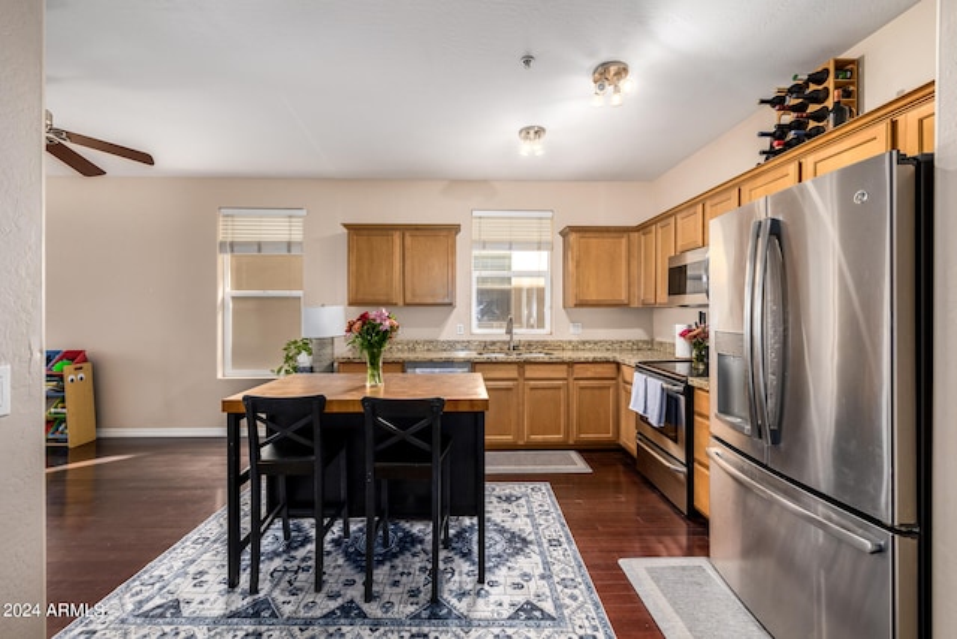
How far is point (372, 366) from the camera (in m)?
2.658
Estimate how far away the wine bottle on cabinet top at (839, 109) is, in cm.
231.4
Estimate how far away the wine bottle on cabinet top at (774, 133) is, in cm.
263.5
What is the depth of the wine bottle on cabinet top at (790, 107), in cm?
256.8
